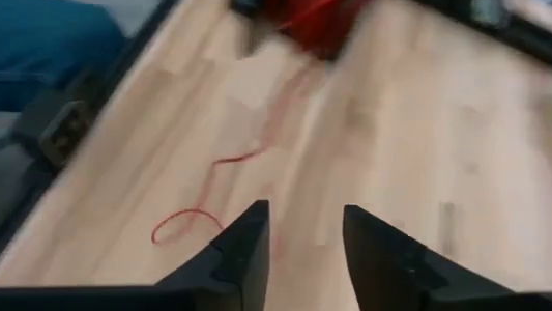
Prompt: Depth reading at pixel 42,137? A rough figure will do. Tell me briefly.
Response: In this image, the depth of pixel 42,137 is roughly 24 centimeters.

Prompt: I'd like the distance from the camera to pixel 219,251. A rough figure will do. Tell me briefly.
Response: The camera is separated from pixel 219,251 by 7 centimeters.

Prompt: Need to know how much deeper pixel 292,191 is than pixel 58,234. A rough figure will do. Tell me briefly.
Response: From the viewpoint, pixel 292,191 is farther than pixel 58,234 by approximately 7 centimeters.

